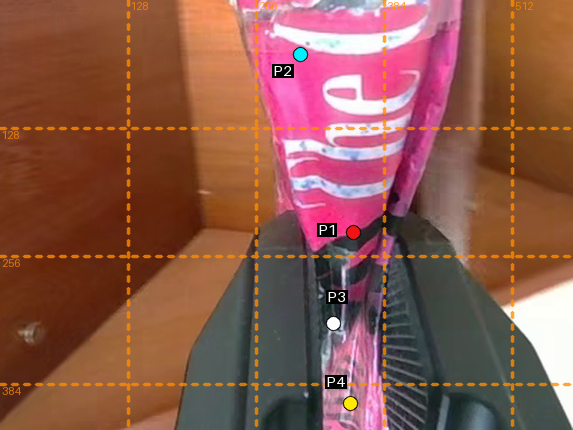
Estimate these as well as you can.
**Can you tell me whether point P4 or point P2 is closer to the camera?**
Point P2

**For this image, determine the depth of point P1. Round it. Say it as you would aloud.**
Eight centimetres

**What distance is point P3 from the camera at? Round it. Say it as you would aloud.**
Eight centimetres

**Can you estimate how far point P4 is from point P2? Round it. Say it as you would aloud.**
Six centimetres

